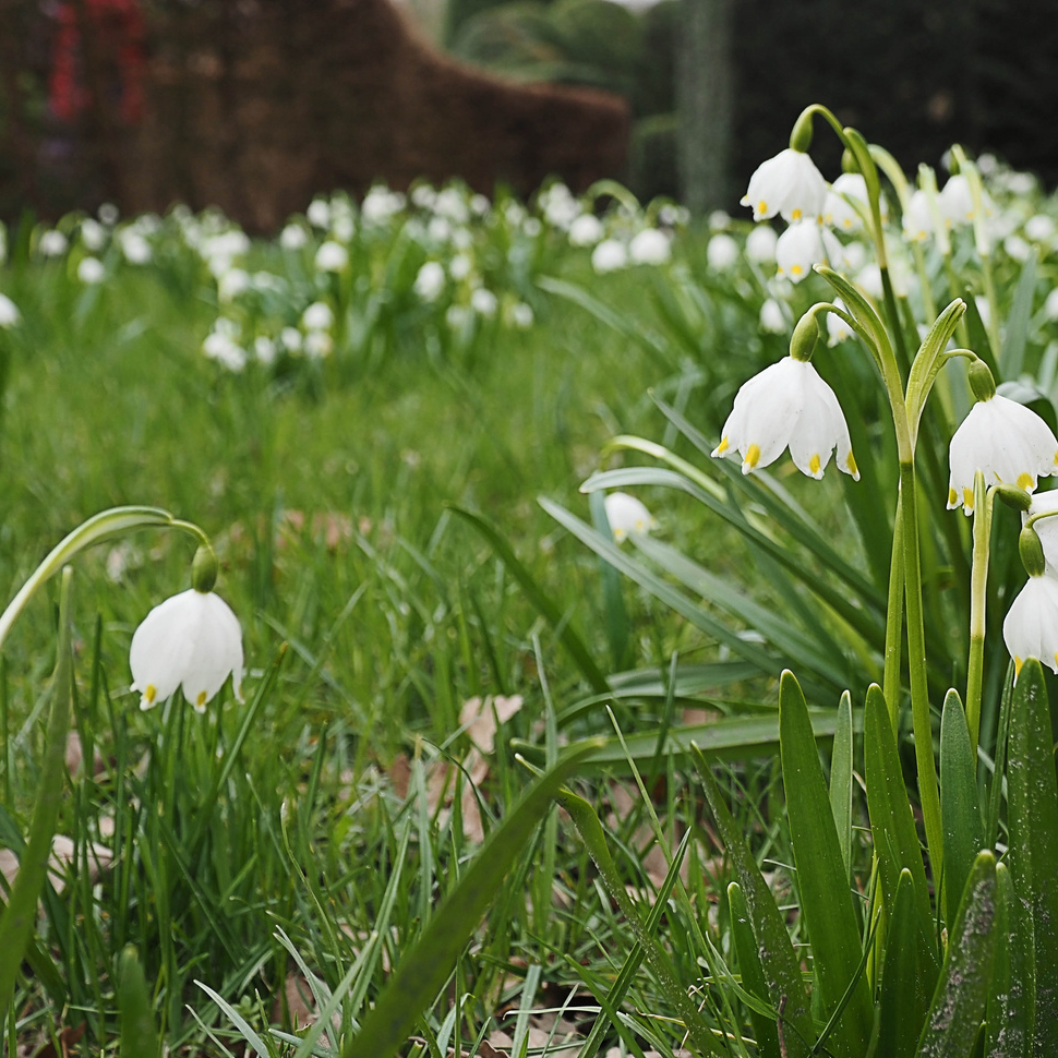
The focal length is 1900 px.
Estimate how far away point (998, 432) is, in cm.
33.4
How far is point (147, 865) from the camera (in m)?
0.423
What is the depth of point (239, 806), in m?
0.443
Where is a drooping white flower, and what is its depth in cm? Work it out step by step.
Position in the image: (788, 421)
Edges: (732, 412), (850, 432)
Size in pixels = sqrt((850 - 732)^2 + (432 - 412)^2) = 120 px
True size ≈ 2.1 cm
Distance = focal length * true size / size in pixels = 1900 * 2.1 / 120 = 33.2 cm
